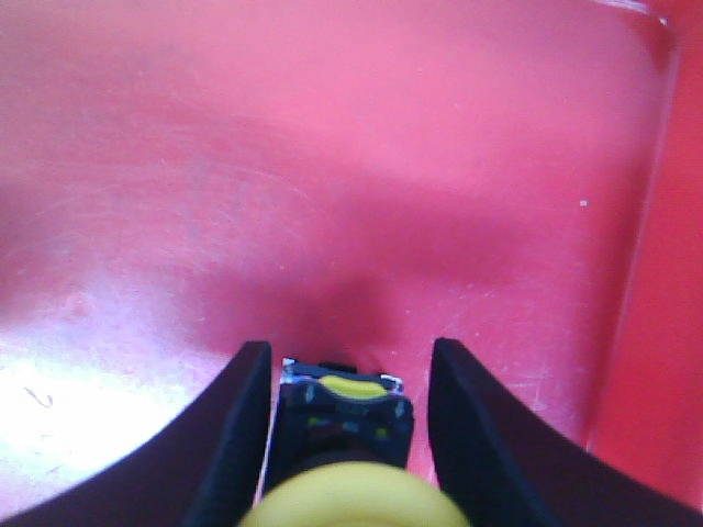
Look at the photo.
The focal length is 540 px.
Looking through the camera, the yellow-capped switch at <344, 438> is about 105 mm away.
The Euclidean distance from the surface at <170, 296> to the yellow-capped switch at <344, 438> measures 71 mm.
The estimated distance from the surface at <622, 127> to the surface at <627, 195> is 19 mm.
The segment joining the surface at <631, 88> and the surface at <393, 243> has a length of 79 mm.
